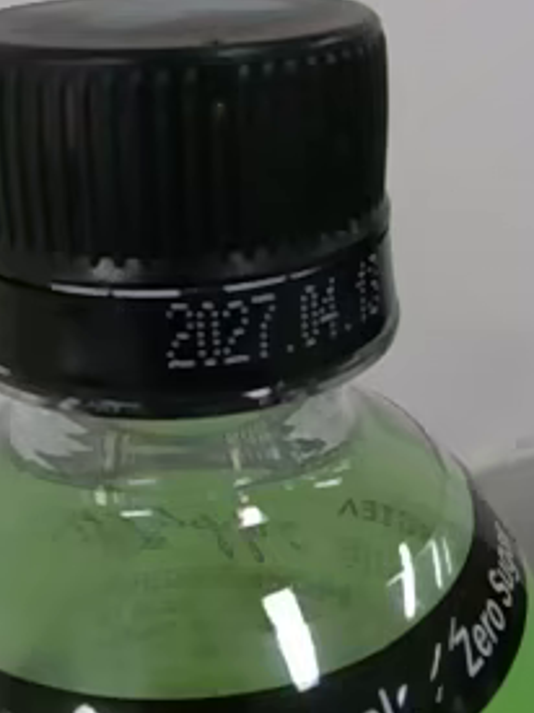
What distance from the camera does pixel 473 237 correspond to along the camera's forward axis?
474 millimetres

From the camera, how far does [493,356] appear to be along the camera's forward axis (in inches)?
20.31

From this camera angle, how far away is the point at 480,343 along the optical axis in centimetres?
50.7

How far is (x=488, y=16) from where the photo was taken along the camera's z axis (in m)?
0.432

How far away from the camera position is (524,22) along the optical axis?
1.456ft

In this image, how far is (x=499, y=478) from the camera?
1.800ft

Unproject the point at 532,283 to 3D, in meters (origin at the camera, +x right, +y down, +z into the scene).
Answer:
(0.131, -0.036, 0.511)

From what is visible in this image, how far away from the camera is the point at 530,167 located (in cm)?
47.8

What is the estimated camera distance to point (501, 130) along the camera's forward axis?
459 millimetres

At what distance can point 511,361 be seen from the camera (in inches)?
20.77
